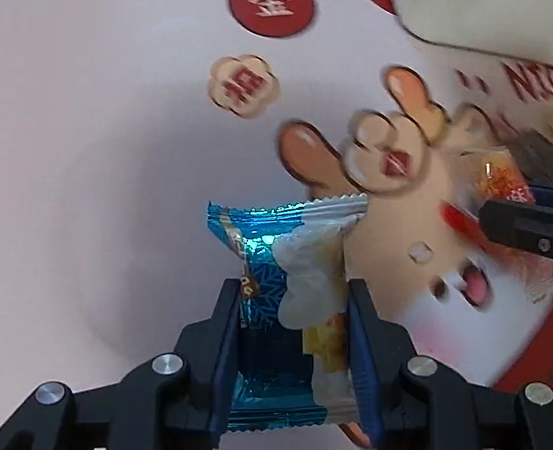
Q1. Which is farther from the spot the photo was taken from, point (400, 13) or point (108, 356)?
A1. It would be point (400, 13).

Q2. Find out if point (208, 33) is farther than 110 millimeters from the camera
Reply YES or NO.
A2. YES.

Q3. distance camera point (70, 185)
Give it in millimeters.
A3. Approximately 168 millimeters.

Q4. What distance is point (135, 71) from the camera at, in millimeters?
A4. Maybe 190 millimeters.

Q5. Depth difference? point (361, 22) vs. point (342, 436). Give it in millimeters.
A5. 67 millimeters, approximately.

